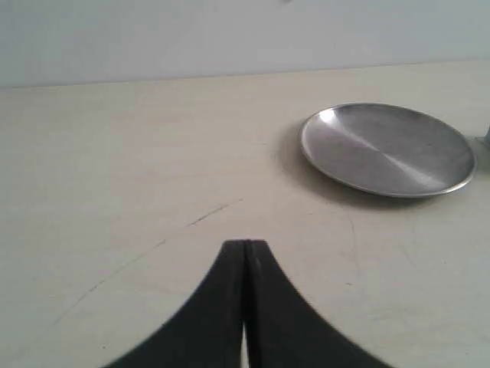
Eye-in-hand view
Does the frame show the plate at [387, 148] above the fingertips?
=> yes
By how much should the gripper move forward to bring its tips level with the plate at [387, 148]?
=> 13.6 in
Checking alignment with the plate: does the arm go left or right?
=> right
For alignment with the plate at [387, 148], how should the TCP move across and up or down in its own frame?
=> right 6.9 in / down 2.8 in
